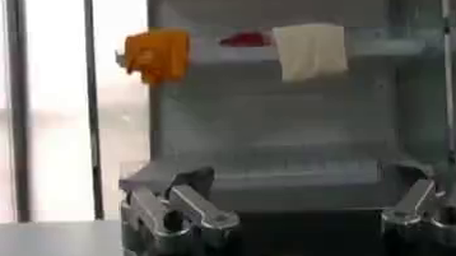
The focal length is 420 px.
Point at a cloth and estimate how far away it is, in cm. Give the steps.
Position in the image: (310, 43)
Edge pixels: (279, 55), (345, 47)
Span in the image = sqrt((345 - 279)**2 + (55 - 47)**2) = 66 px
True span ~ 18.7 cm
Distance from the camera = focal length * true span / span in the image = 420 * 18.7 / 66 = 119.0 cm
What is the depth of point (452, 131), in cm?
108.0
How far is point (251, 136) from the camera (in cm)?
156.6
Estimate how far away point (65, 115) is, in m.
1.831
